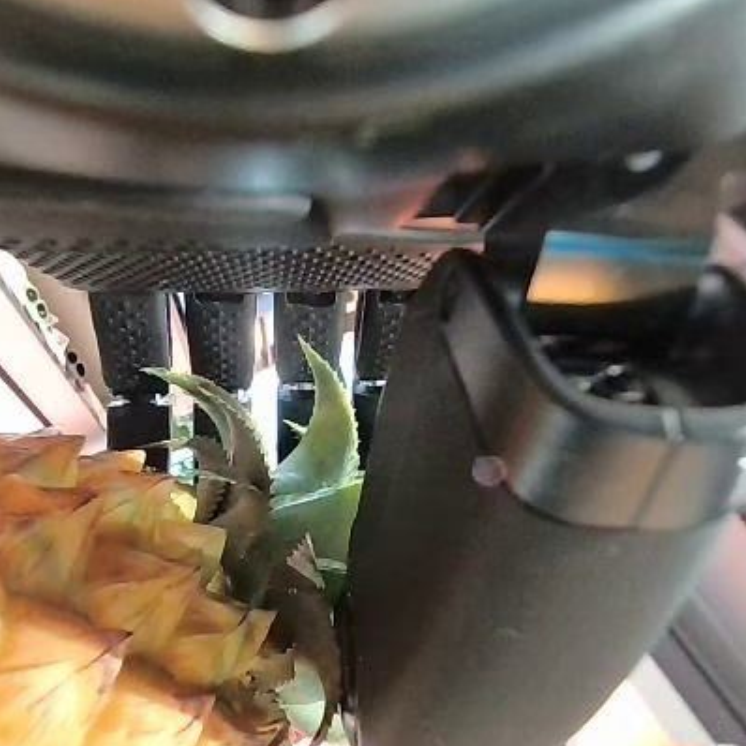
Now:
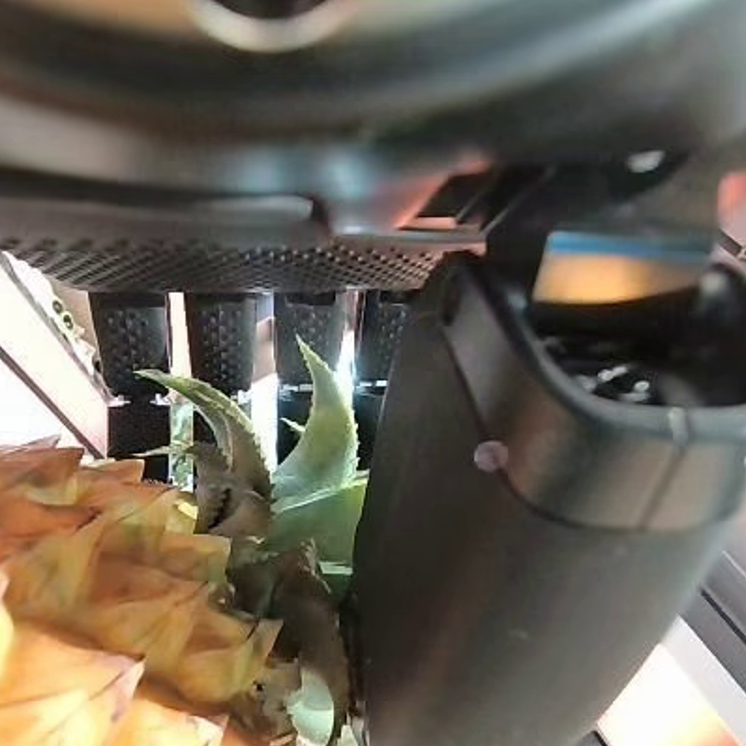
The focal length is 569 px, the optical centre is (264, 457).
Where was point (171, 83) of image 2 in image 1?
on the gripper
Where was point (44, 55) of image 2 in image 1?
on the gripper
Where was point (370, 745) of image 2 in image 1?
on the gripper
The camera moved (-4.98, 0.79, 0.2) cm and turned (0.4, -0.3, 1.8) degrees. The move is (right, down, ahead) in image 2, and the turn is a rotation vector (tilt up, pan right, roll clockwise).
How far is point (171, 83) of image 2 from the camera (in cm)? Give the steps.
In image 1: it moves with the camera, so can't triangulate
Estimated depth: about 4.5 cm
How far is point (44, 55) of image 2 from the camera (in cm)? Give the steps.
In image 1: it moves with the camera, so can't triangulate
Estimated depth: about 4.3 cm
